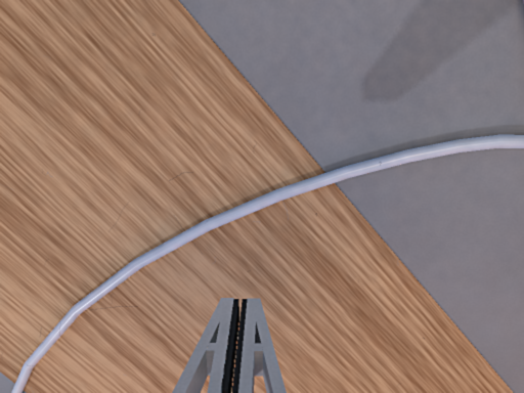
point <370, 202> fingertip range:
3.3 inches.
point <516, 122> distance (gripper tips):
5.2 inches.
point <442, 203> horizontal side vs hand:
Right.
Vertical TCP aim correction toward point <442, 203> (wrist cam):
Up.
